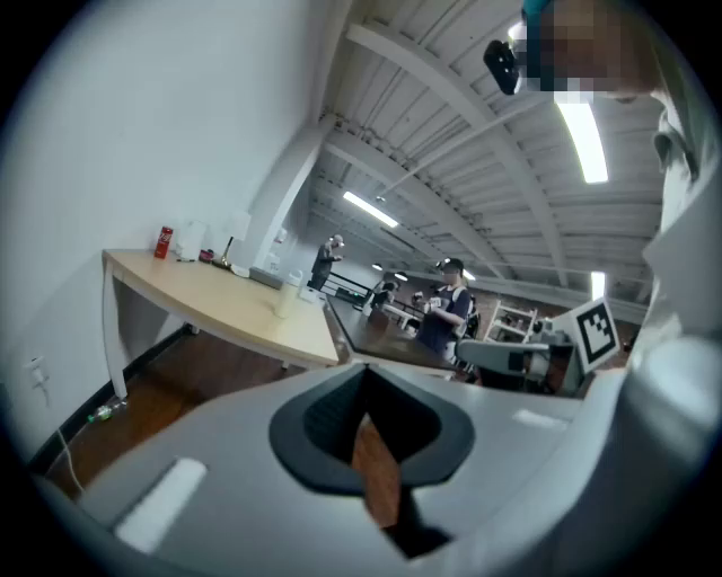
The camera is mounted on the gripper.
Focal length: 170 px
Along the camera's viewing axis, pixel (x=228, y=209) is 1.13 meters out.
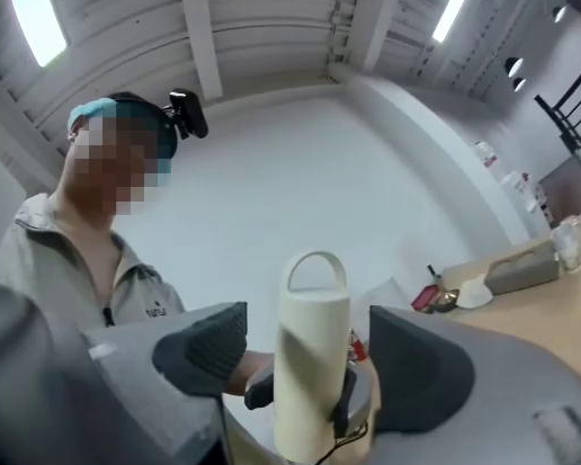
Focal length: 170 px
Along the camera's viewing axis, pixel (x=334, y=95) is 1.42 meters out.
